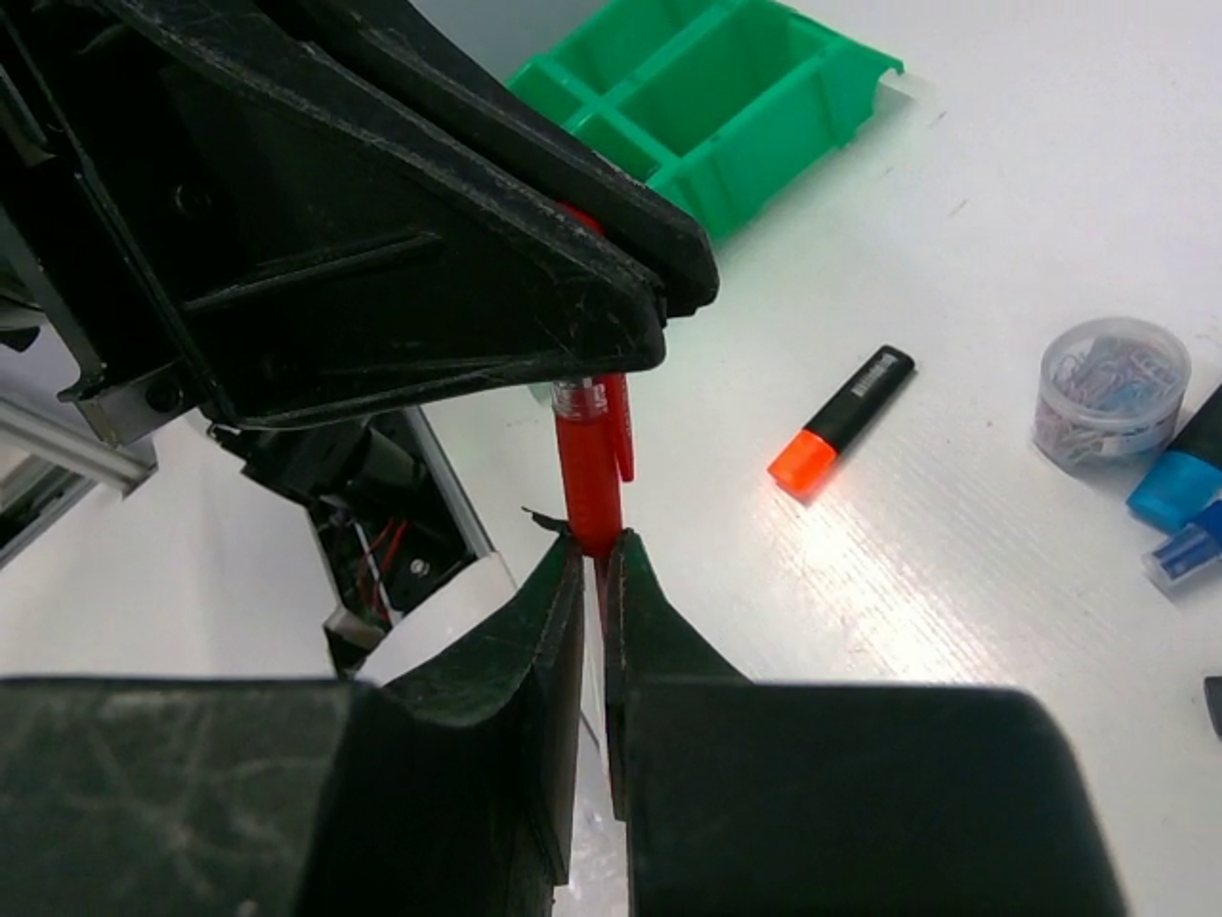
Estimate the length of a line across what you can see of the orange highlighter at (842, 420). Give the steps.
Real size ~ 10.7 cm
Opposite edges: (783, 488), (903, 352)
Apparent size = sqrt((903 - 783)**2 + (488 - 352)**2) = 181 px
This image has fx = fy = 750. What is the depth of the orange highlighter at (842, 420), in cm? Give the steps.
Depth = focal length * real size / apparent size = 750 * 10.7 / 181 = 44.3 cm
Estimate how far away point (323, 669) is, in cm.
53.1
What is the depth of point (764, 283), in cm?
52.0
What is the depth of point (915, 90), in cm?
54.3
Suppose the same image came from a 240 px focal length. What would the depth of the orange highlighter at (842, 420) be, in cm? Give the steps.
Depth = focal length * real size / apparent size = 240 * 10.7 / 181 = 14.2 cm
